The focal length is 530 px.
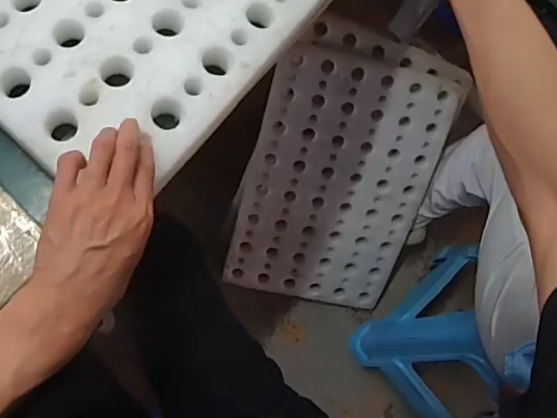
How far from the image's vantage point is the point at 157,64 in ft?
1.500

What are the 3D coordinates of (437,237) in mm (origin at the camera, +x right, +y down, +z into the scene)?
(430, 86, 1393)

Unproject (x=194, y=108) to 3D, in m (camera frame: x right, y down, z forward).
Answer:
(-0.073, -0.088, 0.456)

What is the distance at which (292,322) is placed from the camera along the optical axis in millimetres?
1228

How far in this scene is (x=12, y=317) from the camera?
0.317 meters

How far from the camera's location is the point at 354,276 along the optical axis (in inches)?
47.65

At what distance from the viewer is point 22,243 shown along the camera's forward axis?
0.409m

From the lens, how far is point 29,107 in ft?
1.374

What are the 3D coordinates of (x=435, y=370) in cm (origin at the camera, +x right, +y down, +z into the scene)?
(52.5, 53.4, 163.1)

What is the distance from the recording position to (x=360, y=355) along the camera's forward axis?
1203mm

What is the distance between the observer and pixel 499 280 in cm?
73.5

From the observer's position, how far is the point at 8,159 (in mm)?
438
